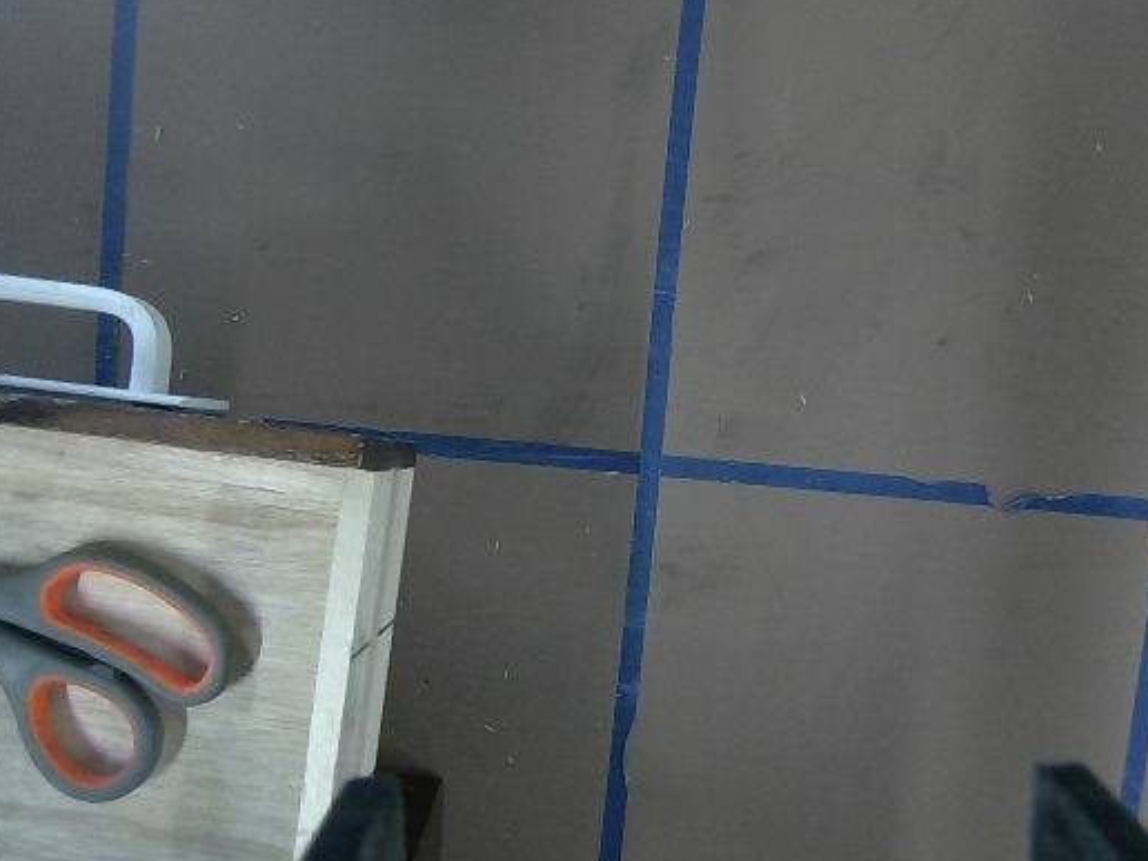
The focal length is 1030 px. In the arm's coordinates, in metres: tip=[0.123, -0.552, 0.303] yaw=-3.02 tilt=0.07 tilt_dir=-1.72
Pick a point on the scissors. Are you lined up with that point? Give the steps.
Scissors: pixel (32, 626)
Where the gripper would land: (652, 520)
Offset right in the image: about -0.209 m
Offset up in the image: about -0.014 m
Image right, in the arm's axes = (cos(yaw), sin(yaw)) = (cos(-3.02), sin(-3.02)) = (-0.993, -0.121)
Image up, in the arm's axes = (-sin(yaw), cos(yaw)) = (0.121, -0.993)
Move = offset right * image right + offset up * image up = -0.209 * (-0.993, -0.121) + (-0.014) * (0.121, -0.993) = (0.206, 0.039) m
Target = tip + move = (0.123, -0.552) + (0.206, 0.039) = (0.329, -0.513) m
Distance to move = sqrt(0.206^2 + 0.039^2) = 0.210 m
Lined up (within 0.02 m)? 0.210 >= 0.02, so no
